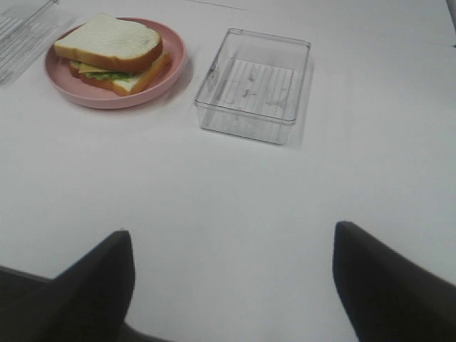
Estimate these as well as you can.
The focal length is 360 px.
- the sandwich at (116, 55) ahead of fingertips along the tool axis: 40 cm
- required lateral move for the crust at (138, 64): Left
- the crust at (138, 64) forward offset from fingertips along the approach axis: 41 cm
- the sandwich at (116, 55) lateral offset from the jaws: 14 cm left
